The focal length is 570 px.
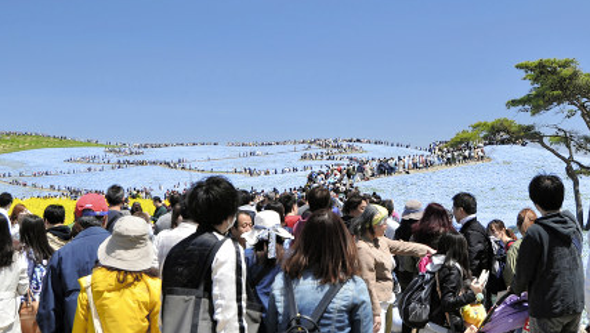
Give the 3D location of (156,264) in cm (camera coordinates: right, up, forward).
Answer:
(-74, -53, 315)

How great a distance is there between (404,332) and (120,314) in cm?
422

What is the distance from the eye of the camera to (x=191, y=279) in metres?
2.51

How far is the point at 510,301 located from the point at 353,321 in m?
2.09

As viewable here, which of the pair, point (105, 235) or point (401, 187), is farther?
point (401, 187)

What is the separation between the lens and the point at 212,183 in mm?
2663

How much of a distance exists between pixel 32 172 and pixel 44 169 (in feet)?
5.58

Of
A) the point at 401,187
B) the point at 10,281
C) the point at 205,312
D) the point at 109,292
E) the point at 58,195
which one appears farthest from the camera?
the point at 58,195

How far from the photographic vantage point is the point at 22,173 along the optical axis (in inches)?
2258

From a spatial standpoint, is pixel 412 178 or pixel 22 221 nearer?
pixel 22 221

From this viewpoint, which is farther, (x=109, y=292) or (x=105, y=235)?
(x=105, y=235)

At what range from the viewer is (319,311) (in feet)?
8.45

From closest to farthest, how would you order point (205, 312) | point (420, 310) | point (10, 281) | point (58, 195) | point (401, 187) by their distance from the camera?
point (205, 312) → point (420, 310) → point (10, 281) → point (401, 187) → point (58, 195)

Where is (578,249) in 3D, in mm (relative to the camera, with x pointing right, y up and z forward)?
(1856, -543, 3612)

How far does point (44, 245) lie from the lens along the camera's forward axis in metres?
5.06

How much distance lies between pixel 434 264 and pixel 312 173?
33569mm

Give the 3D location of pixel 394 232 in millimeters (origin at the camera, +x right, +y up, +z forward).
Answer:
(1174, -782, 6648)

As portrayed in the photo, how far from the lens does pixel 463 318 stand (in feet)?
12.6

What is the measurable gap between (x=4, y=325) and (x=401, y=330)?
4.20 meters

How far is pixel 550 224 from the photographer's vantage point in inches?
139

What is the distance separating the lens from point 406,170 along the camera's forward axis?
34067 mm

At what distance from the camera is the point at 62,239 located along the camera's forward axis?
17.1 feet

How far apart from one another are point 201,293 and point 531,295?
2252 mm
